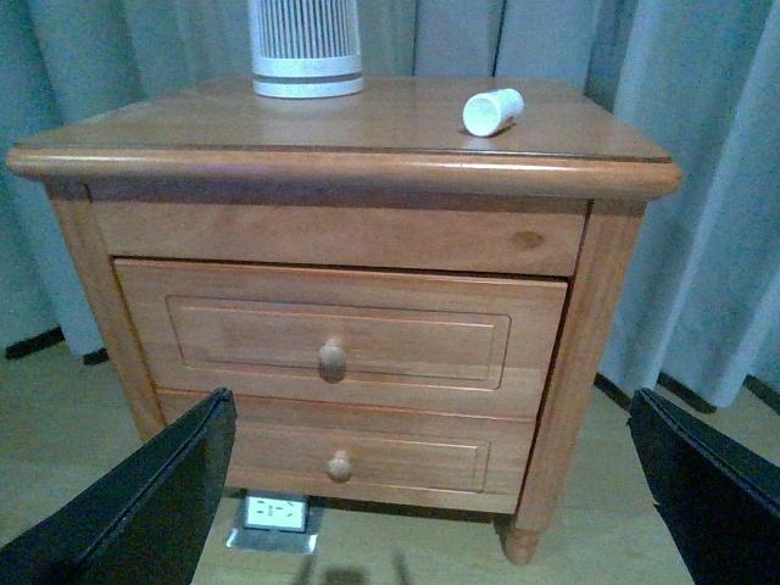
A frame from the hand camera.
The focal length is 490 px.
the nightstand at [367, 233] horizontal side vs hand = Left
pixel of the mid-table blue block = No mid-table blue block visible
